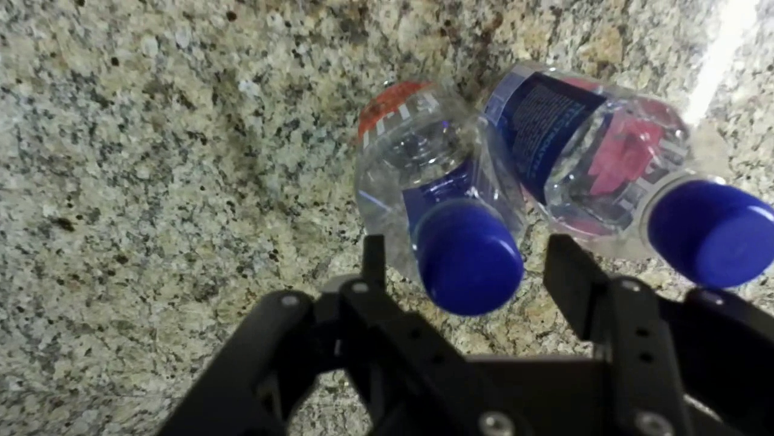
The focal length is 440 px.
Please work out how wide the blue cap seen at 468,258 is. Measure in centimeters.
Roughly 2.9 cm.

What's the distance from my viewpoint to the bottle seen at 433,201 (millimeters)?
Close to 155 mm.

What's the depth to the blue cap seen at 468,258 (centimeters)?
The depth is 12.6 cm.

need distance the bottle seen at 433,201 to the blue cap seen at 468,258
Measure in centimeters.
About 3.4 cm.

